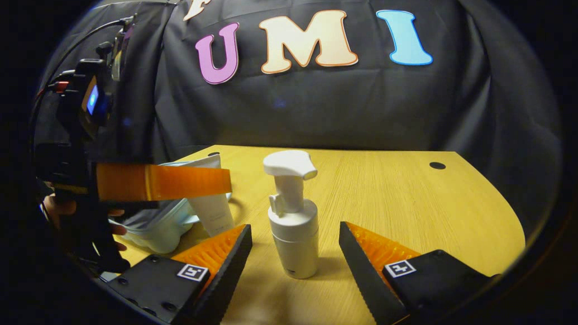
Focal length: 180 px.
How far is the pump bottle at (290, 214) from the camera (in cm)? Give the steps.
True size: about 4.1 cm
Edge pixels: (268, 217), (317, 212)
Apparent size = sqrt((317 - 268)^2 + (217 - 212)^2) = 49 px
Distance from the camera = focal length * true size / apparent size = 180 * 4.1 / 49 = 15.1 cm
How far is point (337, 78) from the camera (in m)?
0.600
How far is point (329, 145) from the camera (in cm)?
71.3
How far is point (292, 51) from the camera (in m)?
0.612
